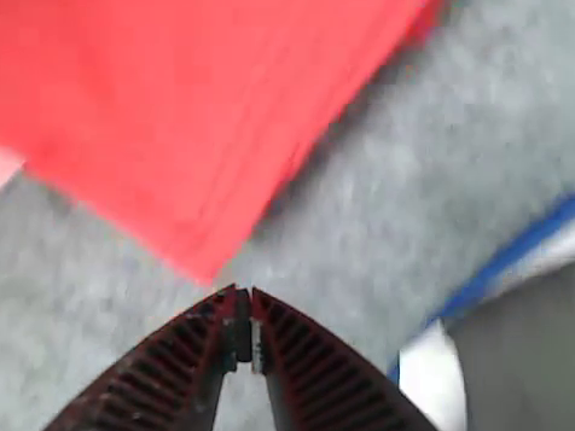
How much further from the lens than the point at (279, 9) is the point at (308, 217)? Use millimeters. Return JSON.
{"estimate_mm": 29}
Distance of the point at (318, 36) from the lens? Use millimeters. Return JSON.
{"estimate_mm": 173}
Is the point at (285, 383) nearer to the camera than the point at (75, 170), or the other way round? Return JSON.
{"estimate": "point at (285, 383)"}
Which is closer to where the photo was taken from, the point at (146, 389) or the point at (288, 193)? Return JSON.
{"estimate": "point at (146, 389)"}
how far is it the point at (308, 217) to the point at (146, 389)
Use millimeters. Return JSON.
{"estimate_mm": 112}
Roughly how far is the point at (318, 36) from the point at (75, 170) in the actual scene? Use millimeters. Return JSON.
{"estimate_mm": 95}
